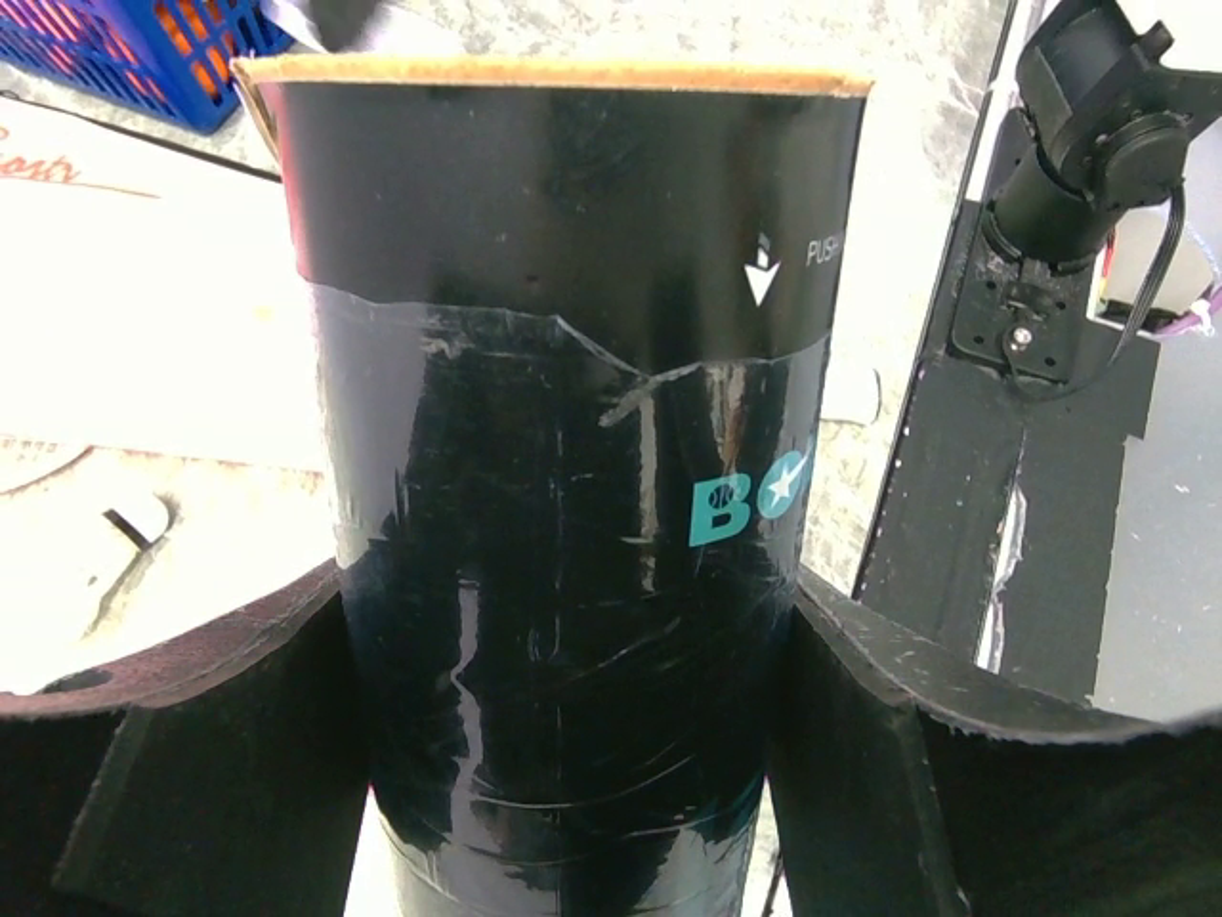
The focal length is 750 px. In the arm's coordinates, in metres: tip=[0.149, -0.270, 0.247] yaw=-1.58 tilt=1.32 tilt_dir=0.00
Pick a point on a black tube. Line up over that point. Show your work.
Black tube: pixel (569, 405)
Spot straight below the gripper: (578, 552)
Error right in the picture ≈ 0.005 m
Error up in the picture ≈ -0.012 m (as if seen from straight overhead; perspective puts the point's pixel above the landing spot)
Picture right, in the arm's axes = (cos(yaw), sin(yaw)) = (cos(-1.58), sin(-1.58)) = (-0.009, -1.000)
Picture up, in the arm's axes = (-sin(yaw), cos(yaw)) = (1.000, -0.009)
Move = error right × picture right + error up × picture up = 0.005 × (-0.009, -1.000) + (-0.012) × (1.000, -0.009) = (-0.012, -0.005) m
Goal = tip + move = (0.149, -0.270) + (-0.012, -0.005) = (0.137, -0.275) m
Length of the move = √((-0.012)² + (-0.005)²) = 0.013 m
Lined up to begin with (within 0.02 m)? 0.013 < 0.02, so yes
